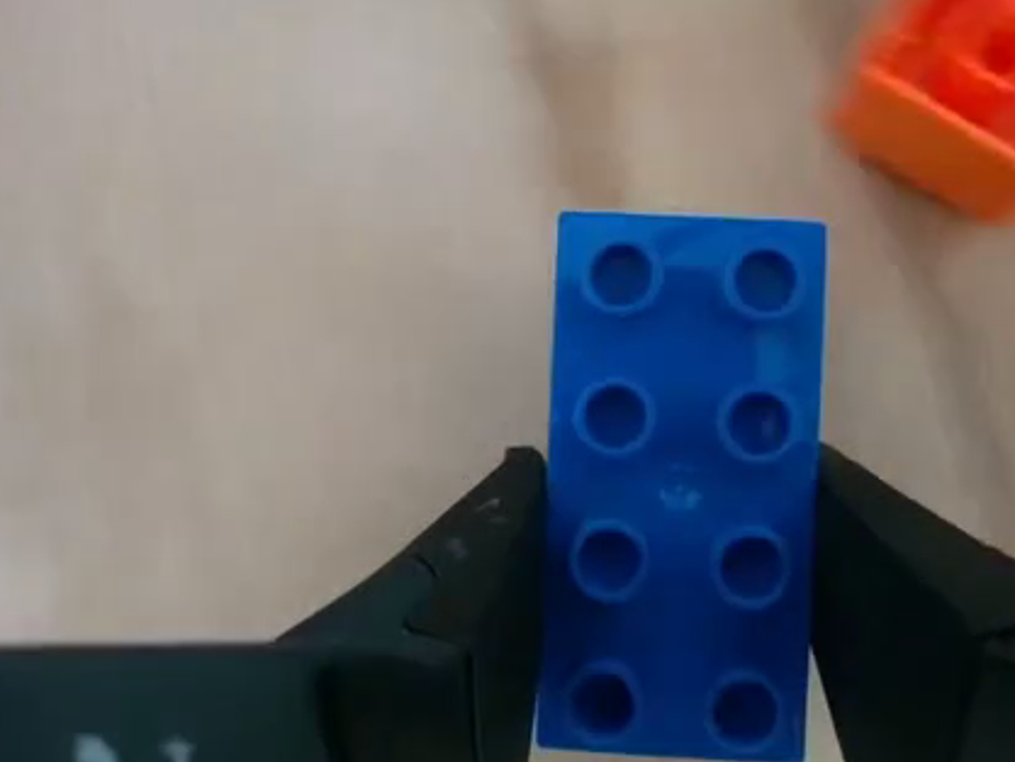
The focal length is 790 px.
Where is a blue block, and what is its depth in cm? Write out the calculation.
Location: (687, 293)
Edges: (549, 481), (812, 493)
Span in pixels = sqrt((812 - 549)^2 + (493 - 481)^2) = 263 px
Physical span: about 3.0 cm
Depth = focal length * physical span / span in pixels = 790 * 3.0 / 263 = 9.0 cm
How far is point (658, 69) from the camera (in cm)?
13.1
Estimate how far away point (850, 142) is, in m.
0.13
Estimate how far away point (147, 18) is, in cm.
13.6
